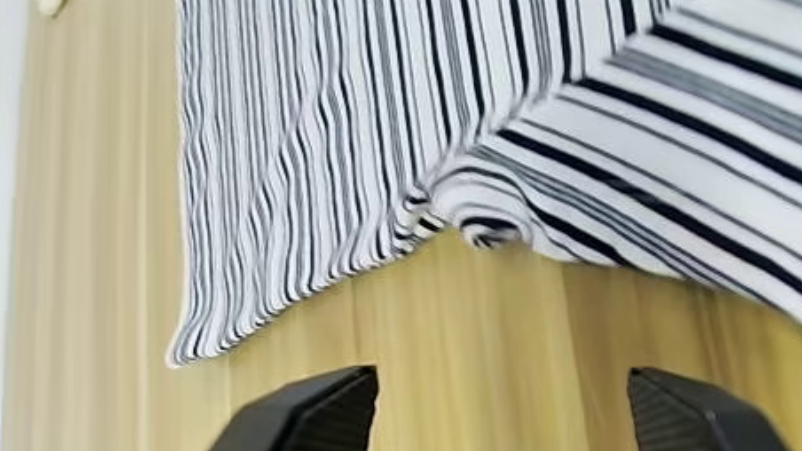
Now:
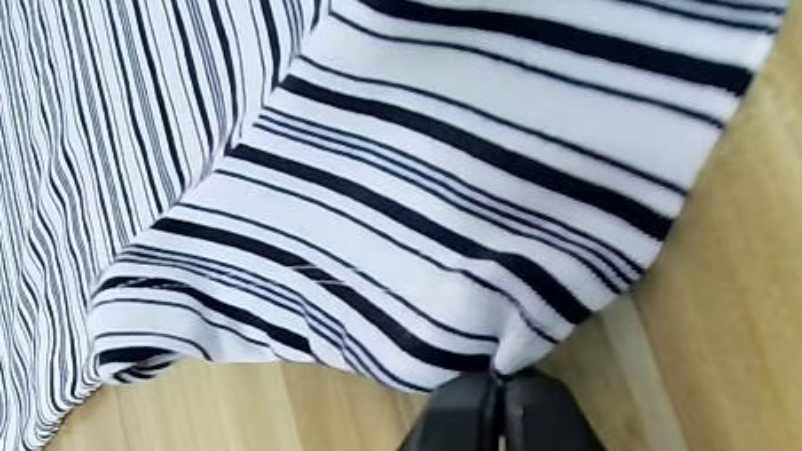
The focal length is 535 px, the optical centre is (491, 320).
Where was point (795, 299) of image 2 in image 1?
out of view
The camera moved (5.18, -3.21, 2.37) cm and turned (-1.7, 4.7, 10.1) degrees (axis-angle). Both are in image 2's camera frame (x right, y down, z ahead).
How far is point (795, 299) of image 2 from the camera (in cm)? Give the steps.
Match in image 1: out of view, so can't triangulate
Estimated depth ~ 7.4 cm
